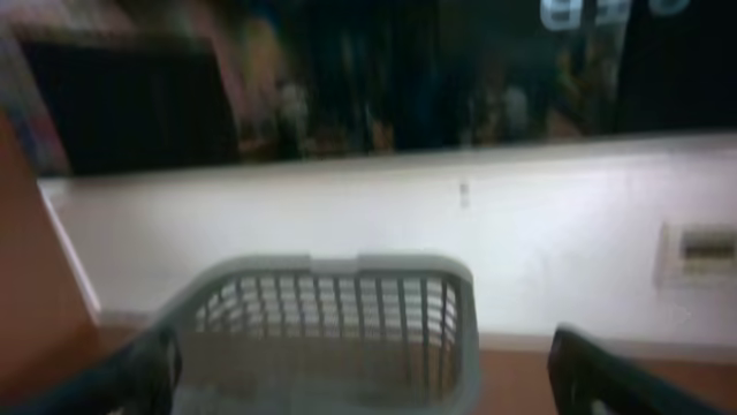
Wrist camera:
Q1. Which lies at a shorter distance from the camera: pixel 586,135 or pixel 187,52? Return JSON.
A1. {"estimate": "pixel 586,135"}

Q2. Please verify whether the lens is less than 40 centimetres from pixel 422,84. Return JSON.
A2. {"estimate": false}

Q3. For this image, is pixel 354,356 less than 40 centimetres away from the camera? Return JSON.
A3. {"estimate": false}

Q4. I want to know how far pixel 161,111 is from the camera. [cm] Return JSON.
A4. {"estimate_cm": 85.3}

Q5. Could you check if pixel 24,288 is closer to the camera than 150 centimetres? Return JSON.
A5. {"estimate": true}

